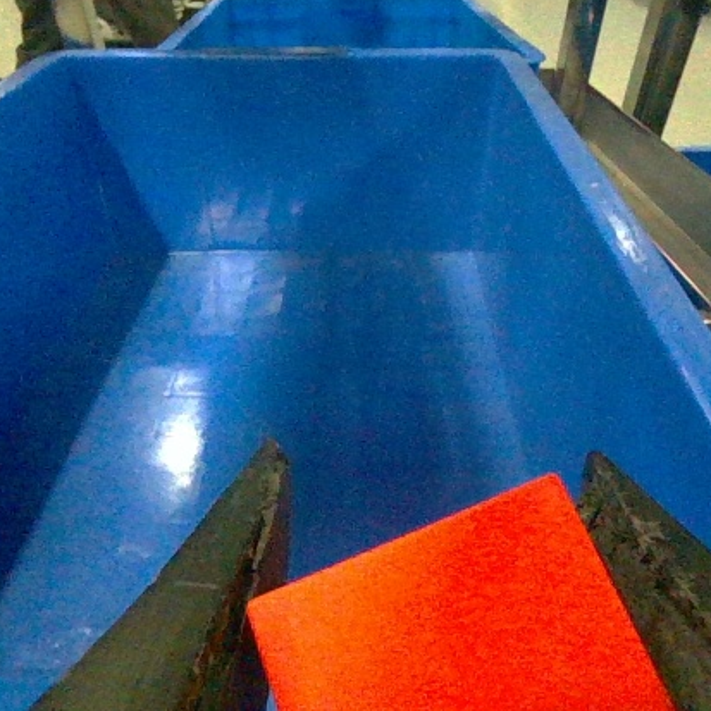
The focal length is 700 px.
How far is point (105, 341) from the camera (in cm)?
50.0
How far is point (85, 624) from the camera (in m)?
0.323
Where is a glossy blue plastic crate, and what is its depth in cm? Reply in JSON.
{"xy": [284, 21], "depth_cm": 89.4}
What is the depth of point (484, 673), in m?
0.067
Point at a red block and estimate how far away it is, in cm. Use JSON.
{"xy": [491, 608], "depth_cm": 7.1}
